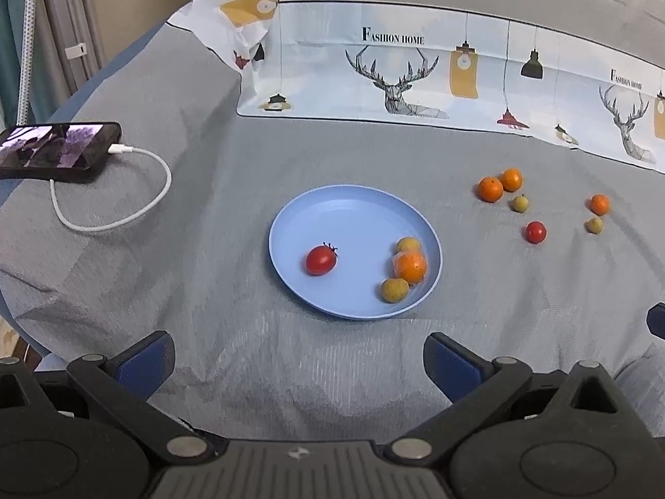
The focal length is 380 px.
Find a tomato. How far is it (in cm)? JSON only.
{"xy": [321, 260], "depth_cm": 40.4}
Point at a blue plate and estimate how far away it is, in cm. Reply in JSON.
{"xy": [344, 213], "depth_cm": 47.5}
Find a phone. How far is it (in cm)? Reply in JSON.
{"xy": [51, 152], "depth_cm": 28.6}
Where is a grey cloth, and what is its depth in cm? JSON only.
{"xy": [220, 362], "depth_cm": 34.4}
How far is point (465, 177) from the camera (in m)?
0.547
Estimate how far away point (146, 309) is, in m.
0.310
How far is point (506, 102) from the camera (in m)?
0.691
